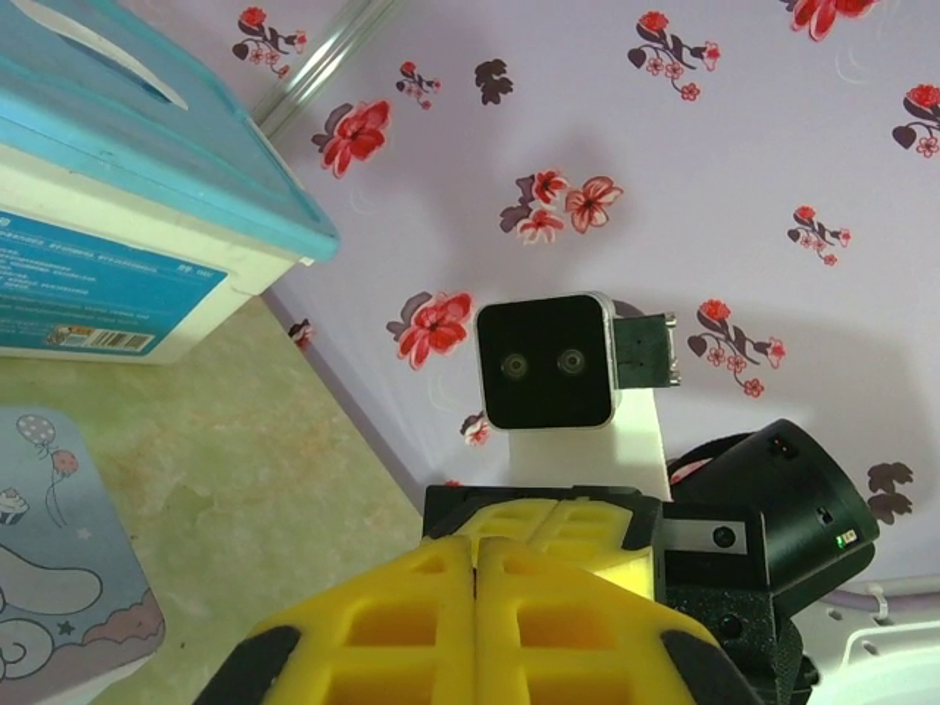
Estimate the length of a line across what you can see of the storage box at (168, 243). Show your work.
True size ≈ 25.9 cm
Endpoints: (168, 40), (168, 362)
Apparent size = 362 - 40 = 322 px
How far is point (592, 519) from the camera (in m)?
0.14
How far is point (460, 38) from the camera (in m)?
0.72
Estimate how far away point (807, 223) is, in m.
0.62
